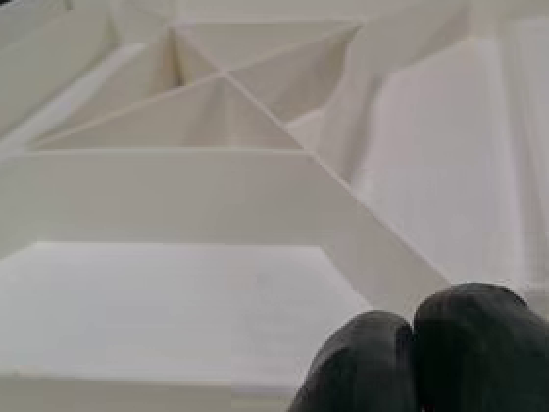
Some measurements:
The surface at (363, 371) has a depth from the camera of 75 millimetres.
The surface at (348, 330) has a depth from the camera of 91 millimetres.
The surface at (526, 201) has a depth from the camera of 245 millimetres.
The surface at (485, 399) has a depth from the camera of 71 millimetres.
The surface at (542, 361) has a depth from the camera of 73 millimetres.
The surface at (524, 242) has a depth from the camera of 219 millimetres.
